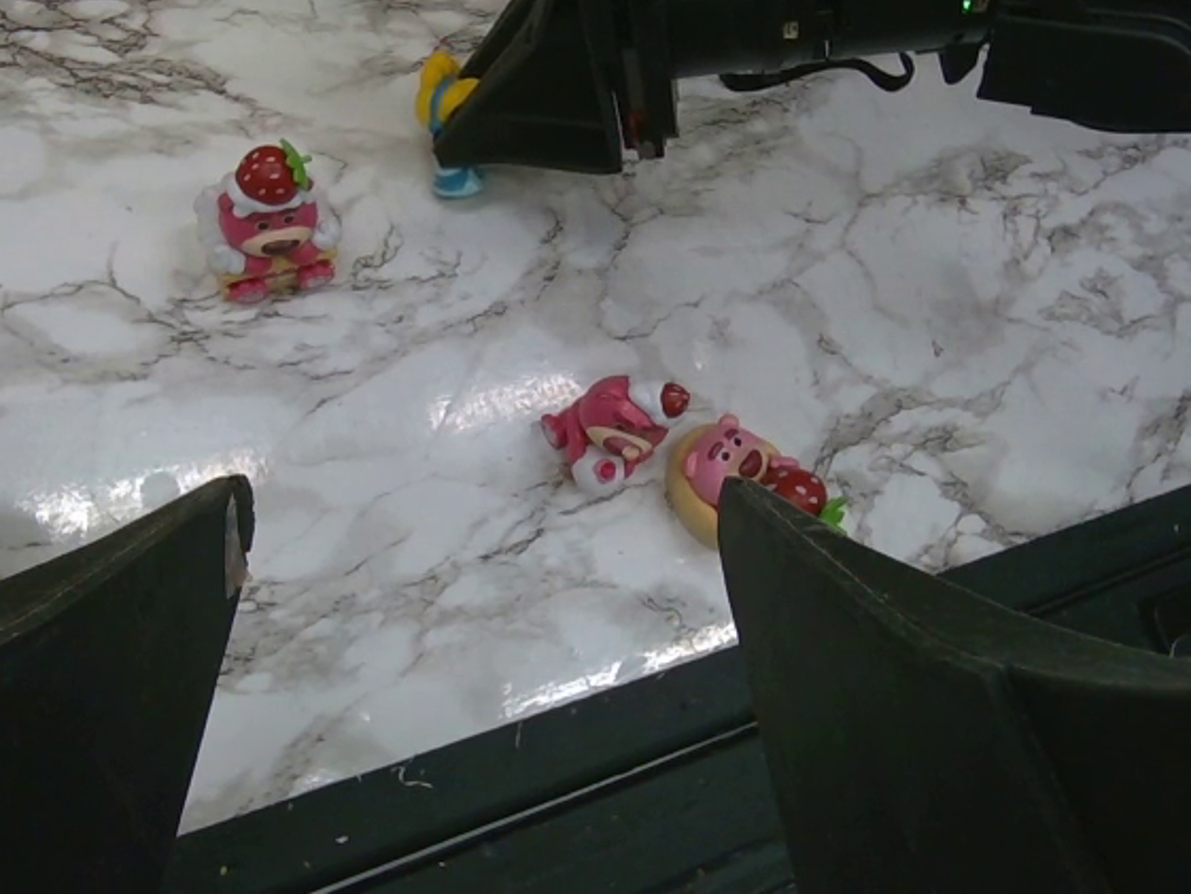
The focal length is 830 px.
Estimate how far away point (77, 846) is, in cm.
9.2
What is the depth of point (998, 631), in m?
0.08
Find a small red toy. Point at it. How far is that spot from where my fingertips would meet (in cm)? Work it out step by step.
Where the fingertips would meet: at (481, 499), depth ≈ 14.9 cm
Small red toy: at (618, 425), depth ≈ 32.8 cm
Ahead = object depth - fingertip depth = 32.8 - 14.9 = 17.9 cm
Right of the fingertips ≈ 4.6 cm
Down from the fingertips ≈ -0.6 cm
Distance = √(ahead² + right² + down²) = √(17.9² + 4.6² + (-0.6)²) = 18.5 cm
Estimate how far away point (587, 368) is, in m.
0.38
